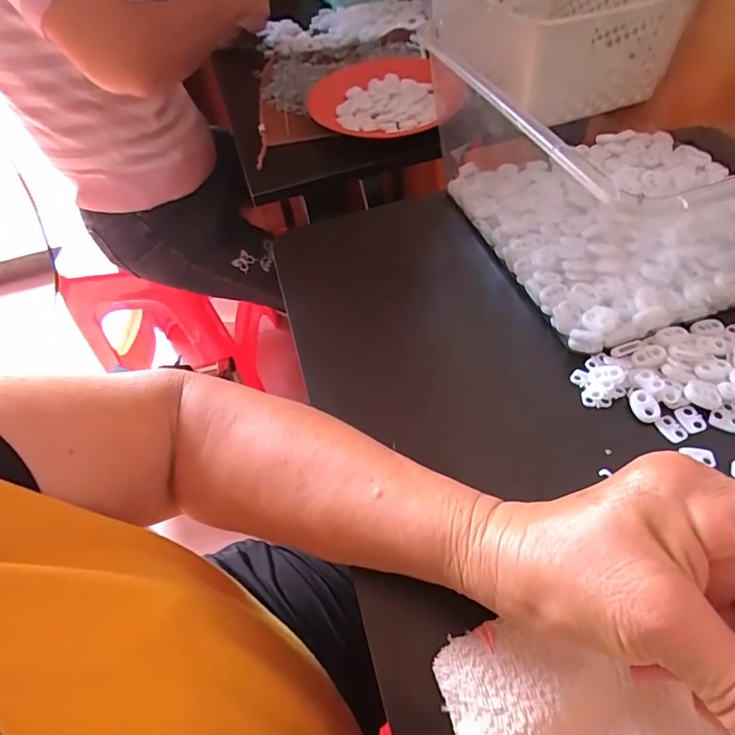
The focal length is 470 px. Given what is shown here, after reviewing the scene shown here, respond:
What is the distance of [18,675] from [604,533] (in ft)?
0.666

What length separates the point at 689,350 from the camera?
0.323 meters

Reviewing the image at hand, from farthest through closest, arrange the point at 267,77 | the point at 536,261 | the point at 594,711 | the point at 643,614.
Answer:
the point at 267,77, the point at 536,261, the point at 594,711, the point at 643,614

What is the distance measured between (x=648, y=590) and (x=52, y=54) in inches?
30.83

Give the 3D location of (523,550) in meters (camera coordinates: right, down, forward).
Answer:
(0.061, 0.072, 0.184)

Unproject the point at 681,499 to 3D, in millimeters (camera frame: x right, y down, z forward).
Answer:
(104, 44, 155)

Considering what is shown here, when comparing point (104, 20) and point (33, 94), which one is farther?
point (33, 94)

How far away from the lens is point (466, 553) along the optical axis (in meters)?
0.199

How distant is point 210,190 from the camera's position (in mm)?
791

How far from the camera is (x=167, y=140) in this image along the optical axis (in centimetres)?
74.5

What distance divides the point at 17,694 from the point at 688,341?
40.2 cm

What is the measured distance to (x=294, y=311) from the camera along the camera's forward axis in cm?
47.0

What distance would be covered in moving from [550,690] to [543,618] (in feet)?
0.198

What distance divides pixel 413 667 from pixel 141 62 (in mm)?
711

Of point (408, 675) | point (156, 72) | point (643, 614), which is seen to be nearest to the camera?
point (643, 614)

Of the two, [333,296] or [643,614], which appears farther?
[333,296]

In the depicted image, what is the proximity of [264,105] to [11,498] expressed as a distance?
2.095ft

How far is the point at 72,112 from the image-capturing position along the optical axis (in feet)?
2.092

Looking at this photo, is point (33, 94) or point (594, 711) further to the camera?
point (33, 94)

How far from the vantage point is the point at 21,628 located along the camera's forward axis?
0.525 feet

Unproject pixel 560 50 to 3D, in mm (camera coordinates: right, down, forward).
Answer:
(194, -318, 467)

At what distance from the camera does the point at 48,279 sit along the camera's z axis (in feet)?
5.323

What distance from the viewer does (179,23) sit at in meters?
0.525
